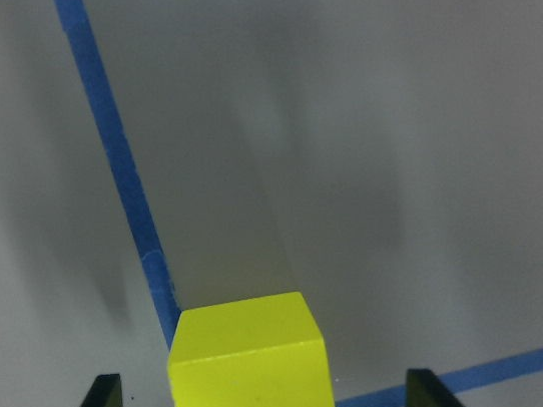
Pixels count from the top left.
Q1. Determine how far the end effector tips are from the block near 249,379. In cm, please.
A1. 1.7 centimetres.

